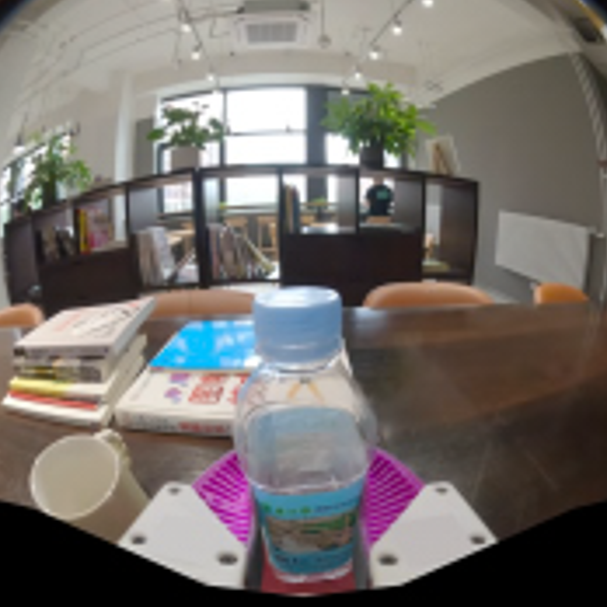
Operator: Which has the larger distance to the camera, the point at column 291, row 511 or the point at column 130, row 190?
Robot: the point at column 130, row 190
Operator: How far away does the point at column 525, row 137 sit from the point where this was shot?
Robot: 2.39 metres
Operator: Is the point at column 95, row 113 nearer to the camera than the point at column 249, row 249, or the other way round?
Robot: the point at column 249, row 249
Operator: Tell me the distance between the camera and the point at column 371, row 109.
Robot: 1.32 metres
